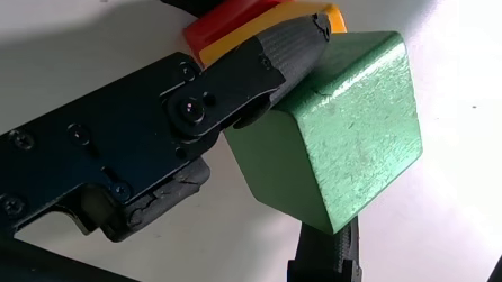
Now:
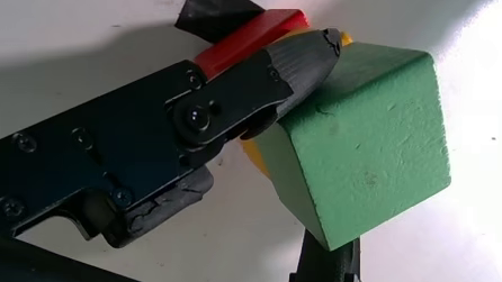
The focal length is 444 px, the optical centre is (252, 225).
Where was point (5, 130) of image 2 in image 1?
out of view
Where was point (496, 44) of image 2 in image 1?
[474, 13]
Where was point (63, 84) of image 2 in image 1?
[52, 61]
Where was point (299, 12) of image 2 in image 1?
out of view
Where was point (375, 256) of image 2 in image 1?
[361, 225]
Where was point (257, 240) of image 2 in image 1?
[247, 212]
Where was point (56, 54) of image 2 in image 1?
[44, 31]
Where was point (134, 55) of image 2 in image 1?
[122, 31]
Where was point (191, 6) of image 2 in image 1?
out of view
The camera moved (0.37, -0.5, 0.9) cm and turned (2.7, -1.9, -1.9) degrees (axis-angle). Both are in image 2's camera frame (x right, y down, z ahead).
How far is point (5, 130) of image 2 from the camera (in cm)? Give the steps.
Match in image 1: out of view, so can't triangulate
Estimated depth ≈ 22.3 cm
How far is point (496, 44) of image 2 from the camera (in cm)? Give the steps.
Match in image 1: (474, 13)
Lens distortion: small
Corrected for the turn = (474, 13) rotated by (-2.7, 1.9, 1.9) degrees = (494, 42)
Shift in x = 494 − 496 = -2 px, too small to triangulate
Estimated depth ≈ 29.6 cm
